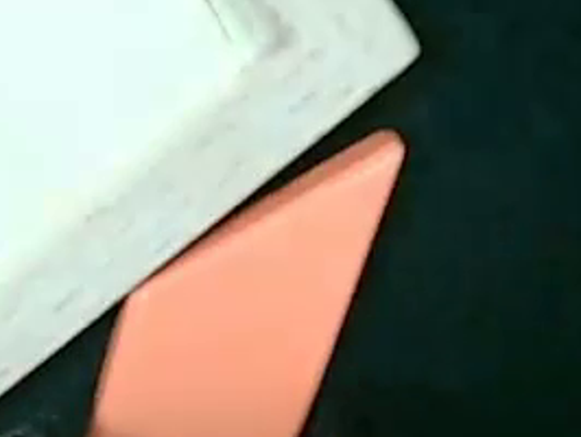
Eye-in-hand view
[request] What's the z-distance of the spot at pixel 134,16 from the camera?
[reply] 4.4 in
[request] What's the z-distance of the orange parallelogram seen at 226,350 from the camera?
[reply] 5.0 in
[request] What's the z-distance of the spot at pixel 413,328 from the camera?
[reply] 5.2 in
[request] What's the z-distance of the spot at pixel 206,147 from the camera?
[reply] 4.6 in
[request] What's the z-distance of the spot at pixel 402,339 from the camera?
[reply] 5.2 in
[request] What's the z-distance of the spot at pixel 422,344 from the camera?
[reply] 5.3 in
